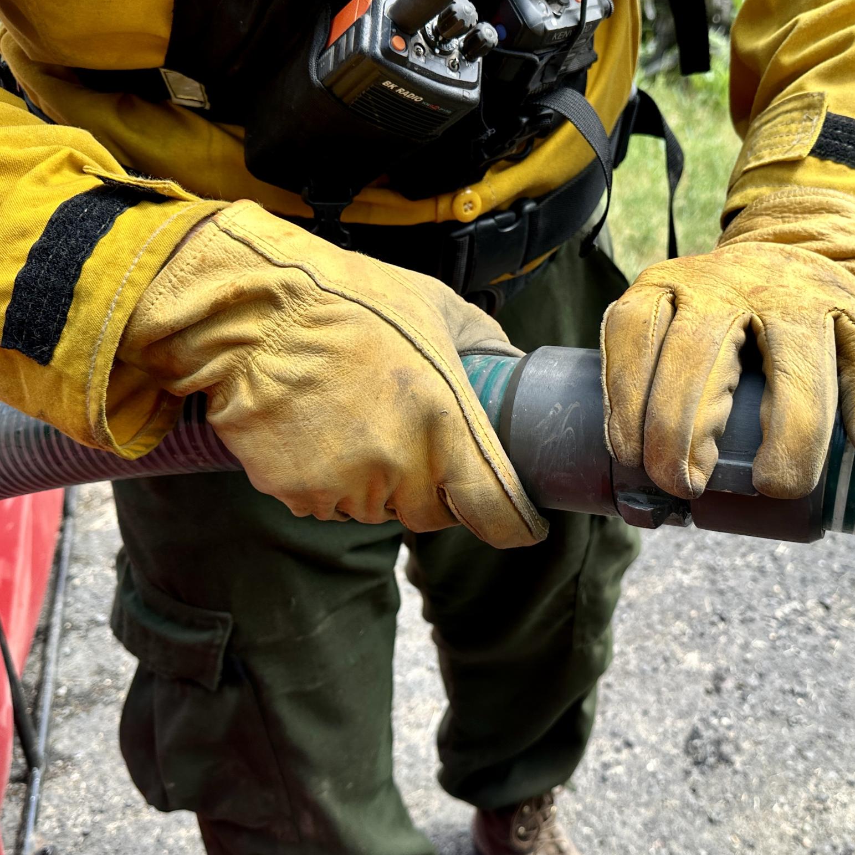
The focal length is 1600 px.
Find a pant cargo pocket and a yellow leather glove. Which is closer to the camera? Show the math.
Pant cargo pocket: pixel (192, 711), depth ≈ 108.0 cm
Yellow leather glove: pixel (333, 377), depth ≈ 80.9 cm
Compare the depths: 80.9 < 108.0
Closer to the camera: yellow leather glove
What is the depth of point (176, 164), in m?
0.98
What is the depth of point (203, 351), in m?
0.82
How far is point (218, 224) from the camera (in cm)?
82.5
